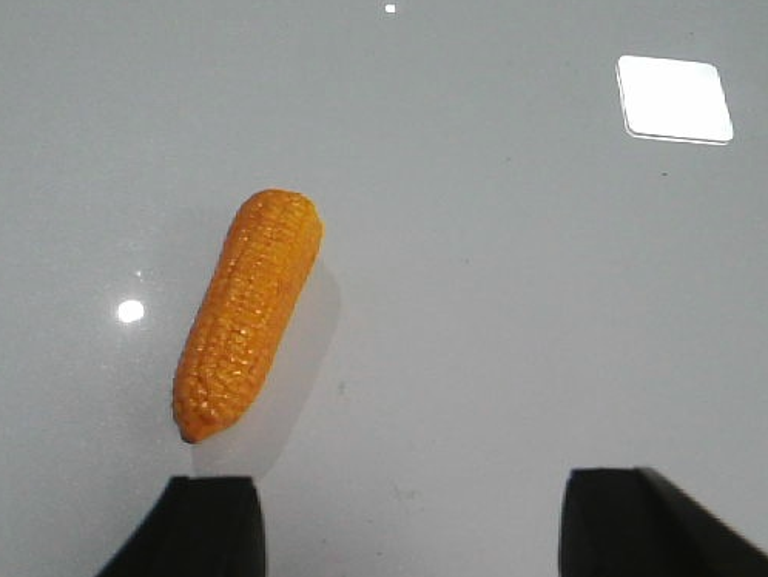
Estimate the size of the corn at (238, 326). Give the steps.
Actual span ≈ 12.9 cm
Endpoints: (193, 442), (292, 194)
Apparent span = √((292 - 193)² + (442 - 194)²) = 267 px
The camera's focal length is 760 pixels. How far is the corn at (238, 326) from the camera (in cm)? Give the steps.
Distance = focal length × actual span / apparent span = 760 × 12.9 / 267 = 36.7 cm
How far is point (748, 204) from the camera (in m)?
0.47
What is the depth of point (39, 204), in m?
0.41
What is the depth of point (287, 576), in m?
0.33
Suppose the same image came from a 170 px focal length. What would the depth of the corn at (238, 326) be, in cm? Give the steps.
Distance = focal length × actual span / apparent span = 170 × 12.9 / 267 = 8.2 cm
